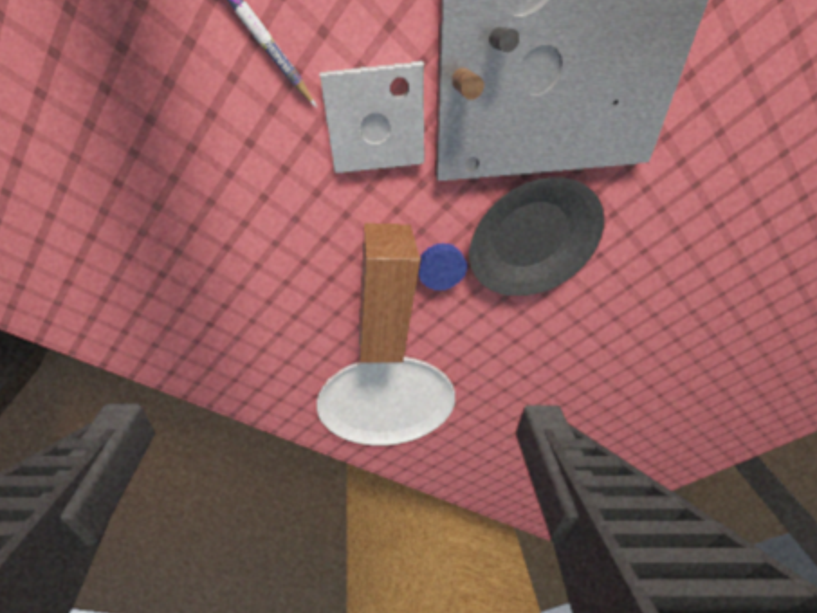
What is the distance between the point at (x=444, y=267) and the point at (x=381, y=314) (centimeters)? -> around 9.1 centimeters
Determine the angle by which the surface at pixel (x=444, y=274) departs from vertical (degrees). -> around 90°
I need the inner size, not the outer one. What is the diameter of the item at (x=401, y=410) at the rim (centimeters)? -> around 19.7 centimeters
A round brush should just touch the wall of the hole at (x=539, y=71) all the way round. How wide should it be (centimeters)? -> around 3.6 centimeters
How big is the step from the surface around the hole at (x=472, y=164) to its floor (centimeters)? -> around 0.8 centimeters
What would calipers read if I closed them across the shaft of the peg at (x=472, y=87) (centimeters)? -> around 1.6 centimeters
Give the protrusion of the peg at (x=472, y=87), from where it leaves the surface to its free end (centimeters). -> around 3.5 centimeters
